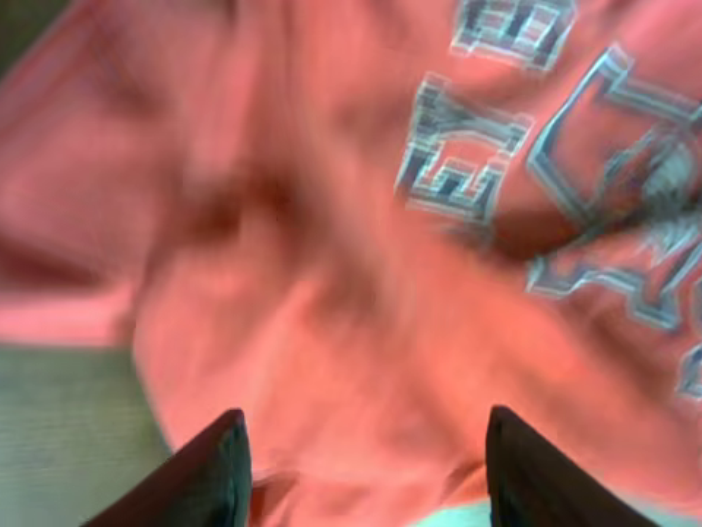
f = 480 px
* **spatial distance pixel (46,226) to pixel (503,299) (millimetres):** 164
* **pixel (34,251) observed depth (millimetres):** 146
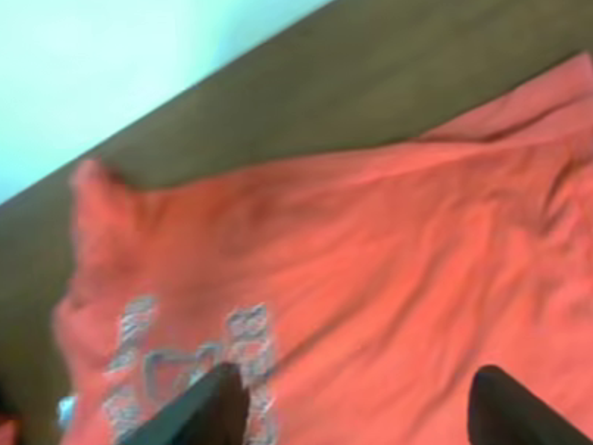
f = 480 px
* **spatial distance pixel (203,391) to pixel (424,320) (millimetres):** 331
* **pixel (336,109) observed depth (millimetres):** 467
